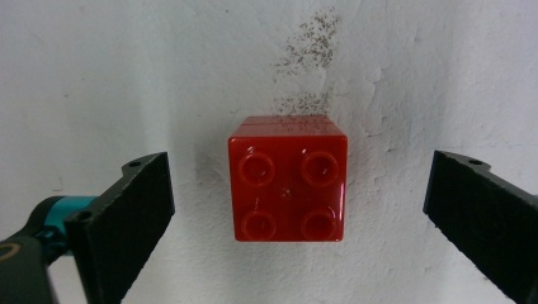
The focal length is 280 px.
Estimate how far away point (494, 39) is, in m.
0.102
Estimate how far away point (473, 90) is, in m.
0.107
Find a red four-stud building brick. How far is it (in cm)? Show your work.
Location: (288, 179)
Edge pixels: (230, 178), (345, 178)
Size in the image = 345 - 230 = 115 px
True size ≈ 3.1 cm
Distance = focal length * true size / size in the image = 280 * 3.1 / 115 = 7.5 cm
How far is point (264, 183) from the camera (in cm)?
7.3
